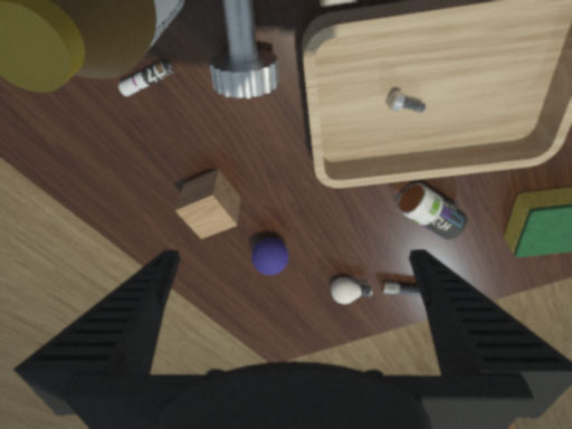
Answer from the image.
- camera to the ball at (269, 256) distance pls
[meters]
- About 0.383 m.
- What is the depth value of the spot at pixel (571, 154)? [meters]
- About 0.343 m.
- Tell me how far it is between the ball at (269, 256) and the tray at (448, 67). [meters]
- About 0.231 m.
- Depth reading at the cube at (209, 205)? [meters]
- About 0.328 m.
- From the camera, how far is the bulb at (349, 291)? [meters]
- About 0.437 m.
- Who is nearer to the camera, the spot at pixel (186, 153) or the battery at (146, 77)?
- The battery at (146, 77).
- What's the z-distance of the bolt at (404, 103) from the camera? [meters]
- About 0.294 m.
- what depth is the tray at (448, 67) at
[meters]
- About 0.286 m.
